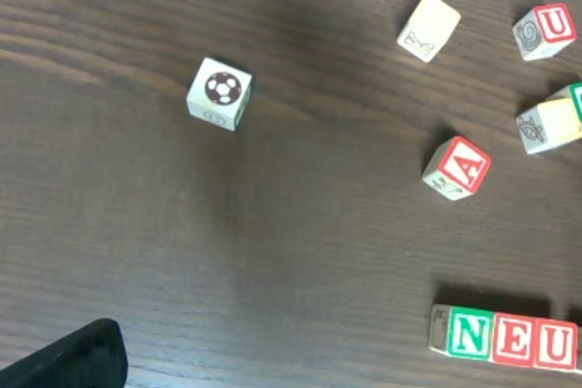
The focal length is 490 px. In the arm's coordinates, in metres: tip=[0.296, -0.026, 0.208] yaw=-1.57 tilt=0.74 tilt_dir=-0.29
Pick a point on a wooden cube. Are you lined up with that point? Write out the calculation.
Wooden cube: pixel (546, 32)
Going straight down, the gripper lands at: (264, 312)
Error right in the picture ≈ 0.192 m
Error up in the picture ≈ 0.199 m
Picture right, in the arm's axes = (cos(yaw), sin(yaw)) = (cos(-1.57), sin(-1.57)) = (0.001, -1.000)
Picture up, in the arm's axes = (-sin(yaw), cos(yaw)) = (1.000, 0.001)
Move = error right · picture right + error up · picture up = 0.192 · (0.001, -1.000) + 0.199 · (1.000, 0.001) = (0.199, -0.192) m
Goal = tip + move = (0.296, -0.026) + (0.199, -0.192) = (0.495, -0.218) m
Length of the move = √(0.199² + (-0.192)²) = 0.277 m
Lined up (within 0.02 m)? 0.277 ≥ 0.02, so no
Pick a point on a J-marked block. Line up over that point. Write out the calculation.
J-marked block: pixel (460, 163)
Going straight down, the gripper lands at: (264, 312)
Error right in the picture ≈ 0.119 m
Error up in the picture ≈ 0.095 m
Picture right, in the arm's axes = (cos(yaw), sin(yaw)) = (cos(-1.57), sin(-1.57)) = (0.001, -1.000)
Picture up, in the arm's axes = (-sin(yaw), cos(yaw)) = (1.000, 0.001)
Move = error right · picture right + error up · picture up = 0.119 · (0.001, -1.000) + 0.095 · (1.000, 0.001) = (0.095, -0.119) m
Goal = tip + move = (0.296, -0.026) + (0.095, -0.119) = (0.391, -0.145) m
Length of the move = √(0.095² + (-0.119)²) = 0.152 m
Lined up before the move (within 0.02 m)? 0.152 ≥ 0.02, so no
